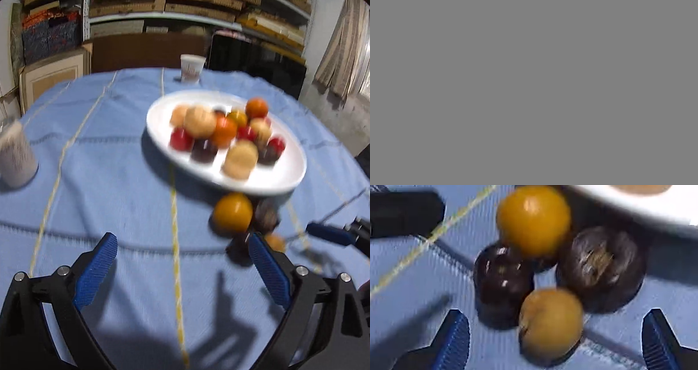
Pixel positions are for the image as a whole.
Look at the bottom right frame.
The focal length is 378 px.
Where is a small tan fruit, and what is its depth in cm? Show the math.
Position in the image: (550, 317)
Endpoints: (519, 325), (583, 328)
Size in pixels = √((583 − 519)² + (328 − 325)²) = 64 px
Real size ≈ 2.6 cm
Distance = focal length × real size ÷ size in pixels = 378 × 2.6 ÷ 64 = 15.4 cm
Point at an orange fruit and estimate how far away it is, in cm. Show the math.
Position in the image: (533, 219)
Endpoints: (514, 246), (556, 189)
Size in pixels = √((556 − 514)² + (246 − 189)²) = 71 px
Real size ≈ 3.5 cm
Distance = focal length × real size ÷ size in pixels = 378 × 3.5 ÷ 71 = 18.6 cm
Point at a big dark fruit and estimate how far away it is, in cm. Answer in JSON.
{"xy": [601, 260], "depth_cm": 16.6}
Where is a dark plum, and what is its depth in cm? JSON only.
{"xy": [503, 276], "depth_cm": 15.9}
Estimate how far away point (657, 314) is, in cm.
11.4
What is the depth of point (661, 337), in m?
0.102
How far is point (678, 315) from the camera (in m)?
0.163
